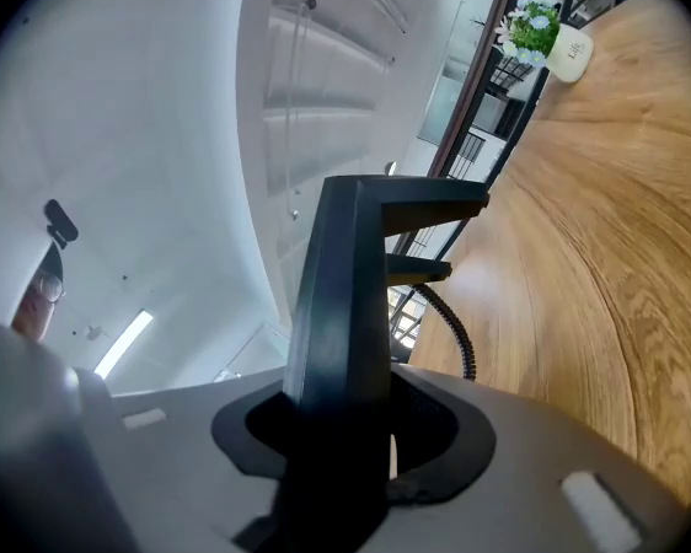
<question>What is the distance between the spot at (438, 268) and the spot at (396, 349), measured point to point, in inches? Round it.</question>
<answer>49 inches</answer>
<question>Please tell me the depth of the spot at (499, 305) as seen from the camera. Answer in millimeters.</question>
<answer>257 millimeters</answer>
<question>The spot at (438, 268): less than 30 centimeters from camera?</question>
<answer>yes</answer>
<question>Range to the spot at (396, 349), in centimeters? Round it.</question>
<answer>126 centimeters</answer>
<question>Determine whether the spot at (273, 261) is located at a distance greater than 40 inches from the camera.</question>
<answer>yes</answer>
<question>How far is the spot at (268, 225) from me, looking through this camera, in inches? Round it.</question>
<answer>70 inches</answer>
